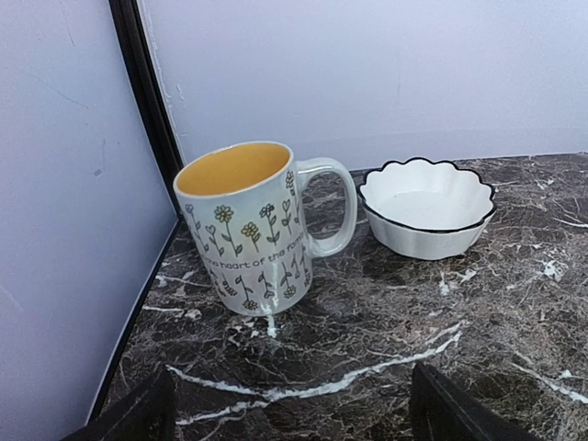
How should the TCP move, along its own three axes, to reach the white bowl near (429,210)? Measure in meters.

Right: 0.149 meters, down: 0.030 meters and forward: 0.231 meters.

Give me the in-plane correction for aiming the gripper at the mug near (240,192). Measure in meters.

Left: 0.030 meters and up: 0.028 meters.

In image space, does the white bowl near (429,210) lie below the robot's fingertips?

No.

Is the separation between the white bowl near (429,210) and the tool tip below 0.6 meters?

Yes.

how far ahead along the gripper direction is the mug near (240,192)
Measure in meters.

0.111 meters.

